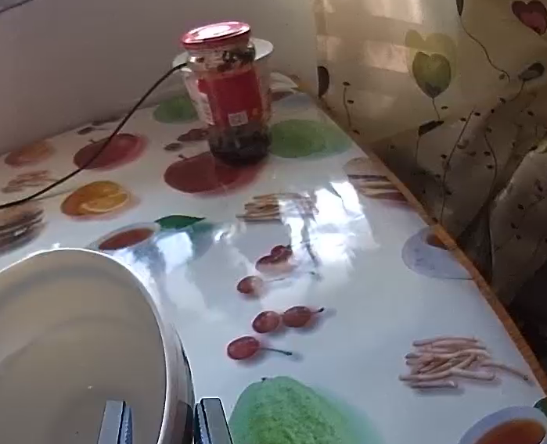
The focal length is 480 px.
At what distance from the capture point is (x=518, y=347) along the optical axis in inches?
10.87

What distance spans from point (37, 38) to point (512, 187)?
616 millimetres

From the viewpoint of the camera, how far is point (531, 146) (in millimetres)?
504

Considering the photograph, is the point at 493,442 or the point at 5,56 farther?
the point at 5,56

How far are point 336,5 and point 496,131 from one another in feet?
0.770

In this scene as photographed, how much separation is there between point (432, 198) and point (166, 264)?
34.0cm

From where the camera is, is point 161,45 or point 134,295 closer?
point 134,295

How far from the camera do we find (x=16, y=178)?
1.791 ft

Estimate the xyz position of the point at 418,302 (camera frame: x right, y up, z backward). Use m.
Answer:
(0.100, -0.050, -0.313)

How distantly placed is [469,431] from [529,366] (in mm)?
64

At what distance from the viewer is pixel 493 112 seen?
510 mm

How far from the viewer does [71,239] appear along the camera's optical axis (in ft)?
1.373

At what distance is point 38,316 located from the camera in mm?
140

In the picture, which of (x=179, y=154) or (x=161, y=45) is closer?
(x=179, y=154)

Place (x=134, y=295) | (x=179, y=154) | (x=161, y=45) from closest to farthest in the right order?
(x=134, y=295)
(x=179, y=154)
(x=161, y=45)

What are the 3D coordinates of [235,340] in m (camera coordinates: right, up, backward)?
(-0.023, -0.077, -0.306)

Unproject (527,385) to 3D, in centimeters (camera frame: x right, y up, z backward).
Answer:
(16.0, -8.9, -25.2)

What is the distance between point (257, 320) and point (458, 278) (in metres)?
0.148

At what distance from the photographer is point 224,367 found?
0.290m

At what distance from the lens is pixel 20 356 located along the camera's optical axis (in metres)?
0.139

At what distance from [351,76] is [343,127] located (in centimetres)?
8.5

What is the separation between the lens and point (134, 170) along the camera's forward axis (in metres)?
0.510

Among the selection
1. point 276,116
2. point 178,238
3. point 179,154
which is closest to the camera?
point 178,238
